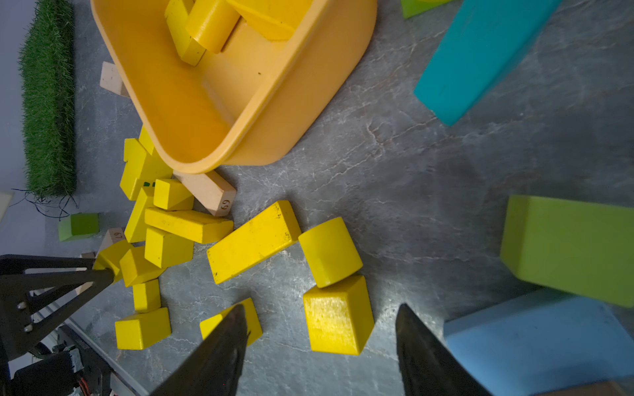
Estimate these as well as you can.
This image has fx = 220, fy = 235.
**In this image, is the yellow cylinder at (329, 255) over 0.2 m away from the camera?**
No.

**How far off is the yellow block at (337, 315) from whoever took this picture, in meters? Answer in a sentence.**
The yellow block at (337, 315) has a depth from the camera of 0.119 m.

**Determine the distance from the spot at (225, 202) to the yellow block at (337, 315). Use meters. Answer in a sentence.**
The estimated distance from the yellow block at (337, 315) to the spot at (225, 202) is 0.129 m.

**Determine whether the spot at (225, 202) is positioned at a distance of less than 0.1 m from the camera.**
No.

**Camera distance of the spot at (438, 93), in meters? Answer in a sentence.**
Looking through the camera, the spot at (438, 93) is about 0.117 m away.

